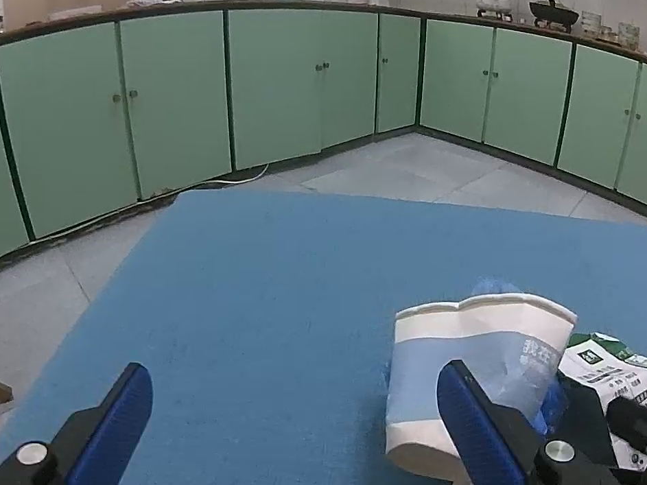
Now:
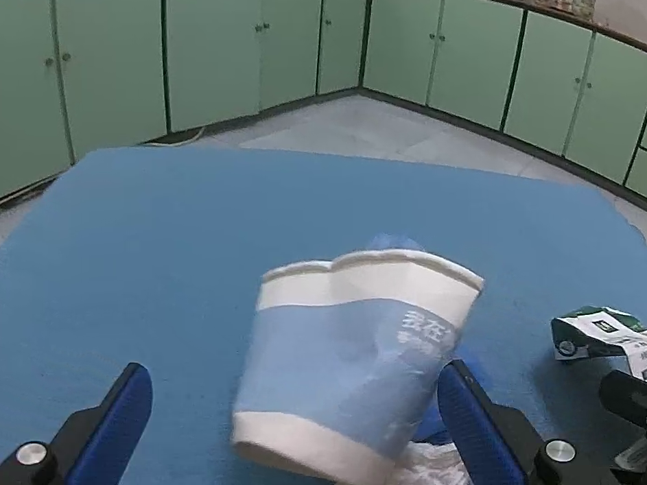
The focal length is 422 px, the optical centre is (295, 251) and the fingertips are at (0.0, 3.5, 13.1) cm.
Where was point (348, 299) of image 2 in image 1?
[477, 332]
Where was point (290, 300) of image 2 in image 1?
[426, 333]
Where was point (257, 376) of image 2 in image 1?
[402, 394]
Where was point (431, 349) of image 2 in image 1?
[543, 369]
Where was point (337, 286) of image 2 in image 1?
[466, 322]
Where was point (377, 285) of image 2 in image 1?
[499, 321]
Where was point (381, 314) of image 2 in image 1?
[506, 343]
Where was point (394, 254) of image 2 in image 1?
[511, 296]
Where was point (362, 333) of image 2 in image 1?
[493, 357]
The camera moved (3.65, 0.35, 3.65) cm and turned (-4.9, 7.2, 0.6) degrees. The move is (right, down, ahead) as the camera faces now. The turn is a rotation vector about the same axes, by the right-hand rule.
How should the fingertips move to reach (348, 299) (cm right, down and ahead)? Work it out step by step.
In image 1: (477, 332)
Lens distortion: too large to triangulate
Depth ≈ 13.2 cm
Right of the camera = (x - centre x) × depth / focal length = (348 - 295) × 13.2 / 422 = 1.7 cm
Down from the camera = (y - centre y) × depth / focal length = (299 - 251) × 13.2 / 422 = 1.5 cm
Offset = (right, down, depth) - fingertips = (1.7, 1.5, 13.2) - (0.0, 3.5, 13.1) = (1.7, -2.0, 0.1) cm
Would the fingertips close on that exact spot? no
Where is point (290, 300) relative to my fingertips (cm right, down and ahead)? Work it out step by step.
In image 1: (426, 333)
Lens distortion: too large to triangulate
Depth ≈ 14.5 cm
Right of the camera = (x - centre x) × depth / focal length = (290 - 295) × 14.5 / 422 = -0.2 cm
Down from the camera = (y - centre y) × depth / focal length = (300 - 251) × 14.5 / 422 = 1.7 cm
Offset = (right, down, depth) - fingertips = (-0.2, 1.7, 14.5) - (0.0, 3.5, 13.1) = (-0.2, -1.8, 1.4) cm
Would the fingertips close on that exact spot? no
